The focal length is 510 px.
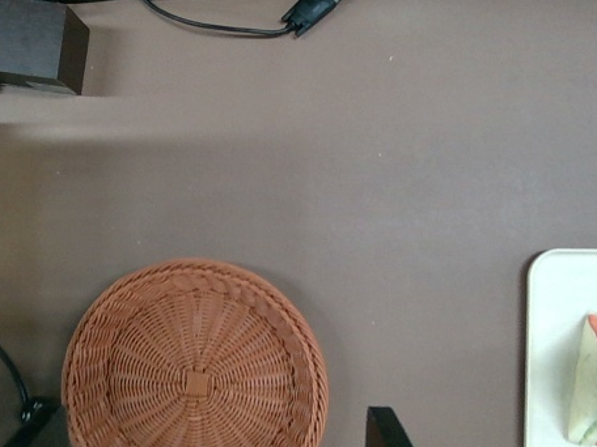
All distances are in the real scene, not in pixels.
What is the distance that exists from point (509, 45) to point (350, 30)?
0.185 m

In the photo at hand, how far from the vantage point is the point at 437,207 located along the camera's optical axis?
1.988 feet

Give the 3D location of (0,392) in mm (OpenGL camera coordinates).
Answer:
(-362, -206, -578)

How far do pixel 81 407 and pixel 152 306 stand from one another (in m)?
0.136

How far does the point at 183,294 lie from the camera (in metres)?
0.573

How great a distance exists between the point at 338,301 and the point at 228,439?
0.206m

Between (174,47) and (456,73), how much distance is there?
0.331 meters

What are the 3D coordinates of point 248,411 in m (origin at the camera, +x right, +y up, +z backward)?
(-0.058, -0.217, -0.573)

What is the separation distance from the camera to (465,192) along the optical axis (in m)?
0.608

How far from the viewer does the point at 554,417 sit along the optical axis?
597mm

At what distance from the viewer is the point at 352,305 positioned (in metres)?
0.598

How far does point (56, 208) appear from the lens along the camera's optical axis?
0.590 metres

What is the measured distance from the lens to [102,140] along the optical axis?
1.955ft

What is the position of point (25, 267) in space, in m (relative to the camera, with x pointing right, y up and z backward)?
(-0.330, -0.053, -0.586)

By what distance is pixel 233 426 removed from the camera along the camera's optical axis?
572 mm

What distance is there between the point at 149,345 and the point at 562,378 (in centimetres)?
47.8

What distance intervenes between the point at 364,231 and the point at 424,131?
13.6 centimetres

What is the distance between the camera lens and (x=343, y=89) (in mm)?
608
